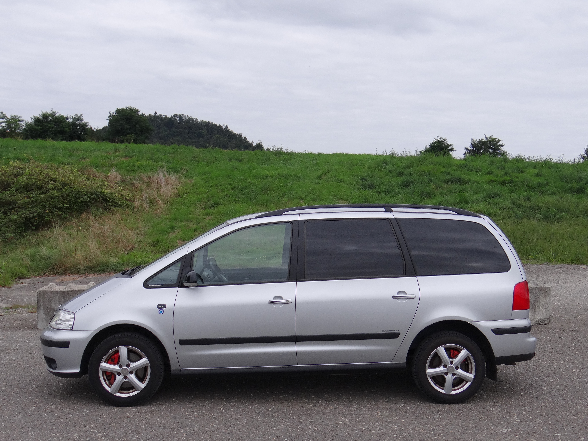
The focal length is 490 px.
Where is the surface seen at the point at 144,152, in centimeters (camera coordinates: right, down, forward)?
(-860, -392, 2803)

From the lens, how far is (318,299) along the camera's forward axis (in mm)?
4328

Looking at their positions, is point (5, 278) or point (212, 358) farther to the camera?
point (5, 278)

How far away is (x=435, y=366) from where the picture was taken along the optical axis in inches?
174

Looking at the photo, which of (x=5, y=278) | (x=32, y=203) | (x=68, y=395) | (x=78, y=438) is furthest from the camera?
(x=32, y=203)

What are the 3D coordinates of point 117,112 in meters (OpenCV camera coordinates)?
(-20.54, -12.61, 56.97)

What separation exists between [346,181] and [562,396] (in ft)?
65.7

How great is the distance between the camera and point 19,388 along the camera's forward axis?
193 inches

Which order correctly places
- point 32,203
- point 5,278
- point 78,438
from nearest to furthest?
point 78,438 < point 5,278 < point 32,203

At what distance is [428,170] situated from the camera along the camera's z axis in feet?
83.7

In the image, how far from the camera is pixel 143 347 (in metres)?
4.29

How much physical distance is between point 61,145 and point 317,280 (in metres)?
29.0

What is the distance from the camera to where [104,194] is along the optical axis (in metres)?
19.3

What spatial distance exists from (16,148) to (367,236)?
28598mm

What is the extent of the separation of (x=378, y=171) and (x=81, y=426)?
23.1 m

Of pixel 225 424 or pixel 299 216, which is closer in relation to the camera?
pixel 225 424

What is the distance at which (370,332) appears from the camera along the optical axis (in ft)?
14.2

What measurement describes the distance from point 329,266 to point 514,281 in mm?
1703

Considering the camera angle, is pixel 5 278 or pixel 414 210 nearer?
pixel 414 210

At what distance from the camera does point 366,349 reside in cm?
436

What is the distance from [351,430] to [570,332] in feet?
15.1

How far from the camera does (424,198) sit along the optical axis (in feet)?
73.3

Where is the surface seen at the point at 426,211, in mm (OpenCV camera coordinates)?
(1306, -88, 4820)
